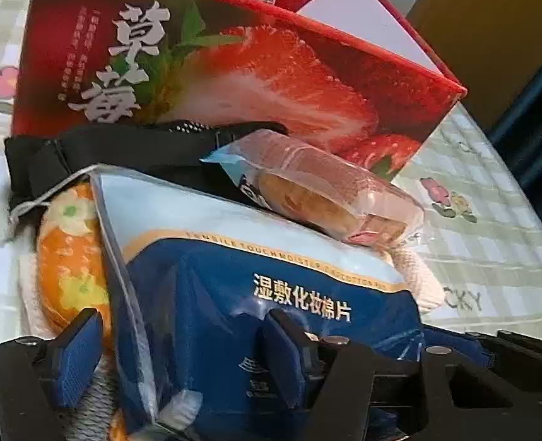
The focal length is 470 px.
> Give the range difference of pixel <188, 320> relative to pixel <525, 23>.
Approx. -0.643 m
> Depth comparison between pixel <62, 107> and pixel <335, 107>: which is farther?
Pixel <335, 107>
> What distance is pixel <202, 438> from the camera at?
Approx. 0.135 m
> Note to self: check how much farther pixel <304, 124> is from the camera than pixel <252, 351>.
Approx. 0.173 m
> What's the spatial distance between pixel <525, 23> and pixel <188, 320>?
Approx. 0.938 m
